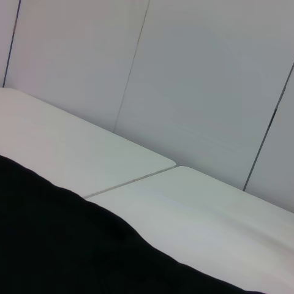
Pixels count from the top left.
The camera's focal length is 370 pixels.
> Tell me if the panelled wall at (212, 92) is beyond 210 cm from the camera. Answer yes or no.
No.
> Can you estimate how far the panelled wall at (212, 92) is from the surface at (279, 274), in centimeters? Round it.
Somewhere around 48 cm.
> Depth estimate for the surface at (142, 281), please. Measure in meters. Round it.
Roughly 0.41 m from the viewpoint.
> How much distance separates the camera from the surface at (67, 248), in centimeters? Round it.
The surface at (67, 248) sits about 43 cm away.
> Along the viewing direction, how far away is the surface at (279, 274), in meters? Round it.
Its depth is about 0.53 m.
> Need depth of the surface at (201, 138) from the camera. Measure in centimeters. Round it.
Approximately 92 cm.
